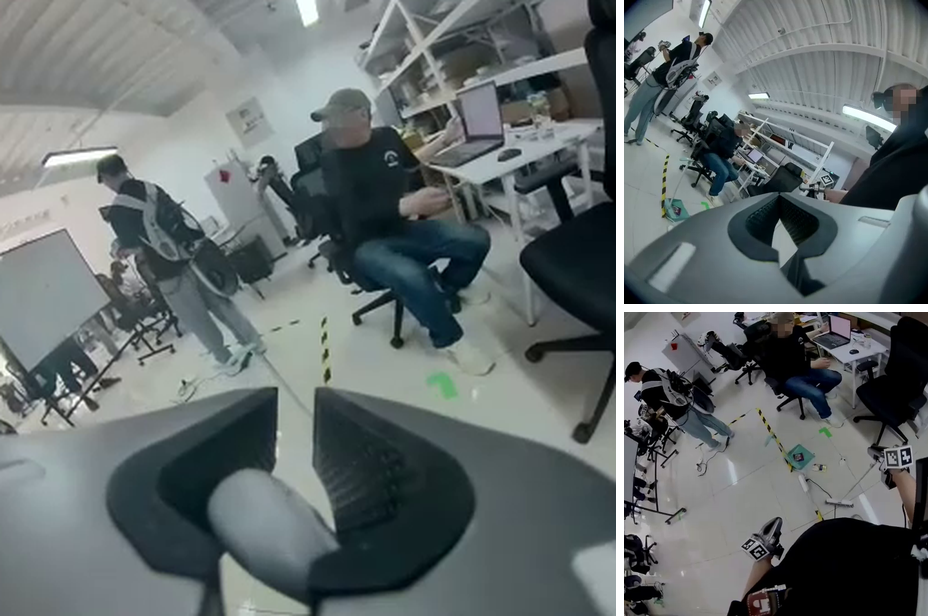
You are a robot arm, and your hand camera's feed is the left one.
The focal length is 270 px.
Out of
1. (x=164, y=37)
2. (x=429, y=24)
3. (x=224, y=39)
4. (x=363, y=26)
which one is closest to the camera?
(x=429, y=24)

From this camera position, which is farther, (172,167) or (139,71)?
(172,167)

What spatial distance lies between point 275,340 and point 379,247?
1293 mm

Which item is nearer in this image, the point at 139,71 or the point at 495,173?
the point at 495,173

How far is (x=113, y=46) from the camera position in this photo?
155.4 centimetres

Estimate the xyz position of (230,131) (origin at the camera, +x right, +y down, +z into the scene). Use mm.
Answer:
(-1140, -2530, 3366)

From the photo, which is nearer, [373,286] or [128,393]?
[373,286]

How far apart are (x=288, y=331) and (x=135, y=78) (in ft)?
11.175

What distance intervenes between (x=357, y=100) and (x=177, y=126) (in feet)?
12.496

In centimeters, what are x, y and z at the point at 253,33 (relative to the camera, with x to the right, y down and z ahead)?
(-71.4, -361.1, 251.0)

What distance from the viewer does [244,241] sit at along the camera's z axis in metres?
3.705

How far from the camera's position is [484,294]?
1.432m

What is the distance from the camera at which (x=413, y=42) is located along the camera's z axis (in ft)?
6.352

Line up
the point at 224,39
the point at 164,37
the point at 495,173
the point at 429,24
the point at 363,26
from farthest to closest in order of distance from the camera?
the point at 363,26, the point at 224,39, the point at 164,37, the point at 429,24, the point at 495,173

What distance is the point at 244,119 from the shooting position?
3.268 meters

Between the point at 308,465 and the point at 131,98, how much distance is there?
14.793 ft

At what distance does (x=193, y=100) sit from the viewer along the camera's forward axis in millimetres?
3158

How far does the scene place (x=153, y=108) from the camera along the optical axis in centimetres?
309.4

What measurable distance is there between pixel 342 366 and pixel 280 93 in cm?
366.9

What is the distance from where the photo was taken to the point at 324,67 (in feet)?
9.572

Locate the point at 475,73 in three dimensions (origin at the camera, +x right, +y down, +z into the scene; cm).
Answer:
(127.5, -166.1, 139.3)

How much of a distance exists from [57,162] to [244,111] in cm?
258.4

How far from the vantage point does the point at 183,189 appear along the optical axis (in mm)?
3779
